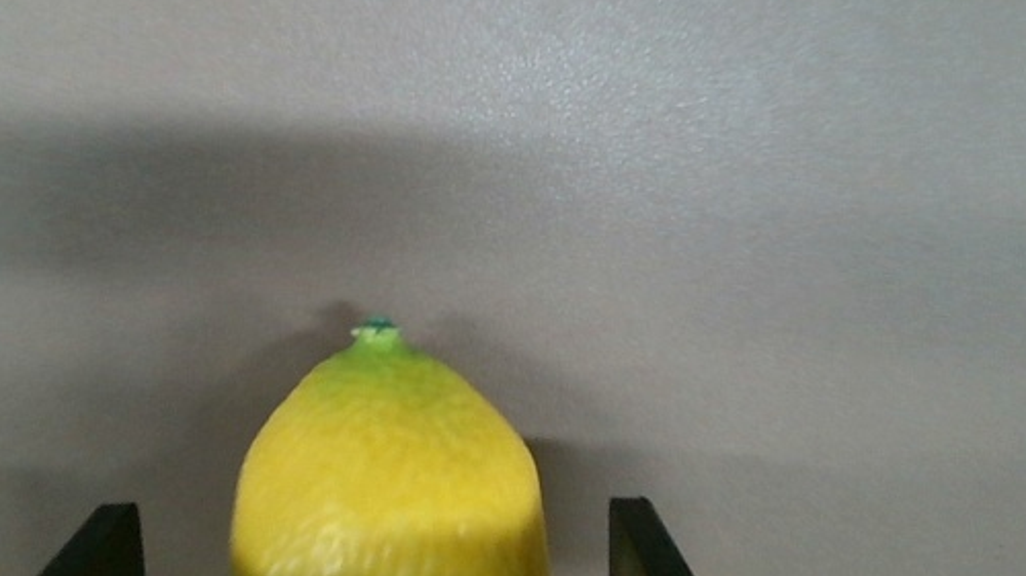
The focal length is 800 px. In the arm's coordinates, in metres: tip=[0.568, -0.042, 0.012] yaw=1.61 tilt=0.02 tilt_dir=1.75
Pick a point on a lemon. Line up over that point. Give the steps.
Lemon: at (390, 527)
Going straight down, the gripper lands at: (377, 511)
Offset right in the picture ≈ 0.005 m
Offset up in the picture ≈ 0.017 m (measured in the arm's xy plane; from this camera angle, the point appears below the landing spot)
Picture right, in the arm's axes = (cos(yaw), sin(yaw)) = (cos(1.61), sin(1.61)) = (-0.039, 0.999)
Picture up, in the arm's axes = (-sin(yaw), cos(yaw)) = (-0.999, -0.039)
Move = offset right × picture right + offset up × picture up = 0.005 × (-0.039, 0.999) + 0.017 × (-0.999, -0.039) = (-0.017, 0.004) m
Target = tip + move = (0.568, -0.042) + (-0.017, 0.004) = (0.551, -0.038) m
Length of the move = √((-0.017)² + 0.004²) = 0.017 m
Already lined up (within 0.02 m)? 0.017 < 0.02, so yes
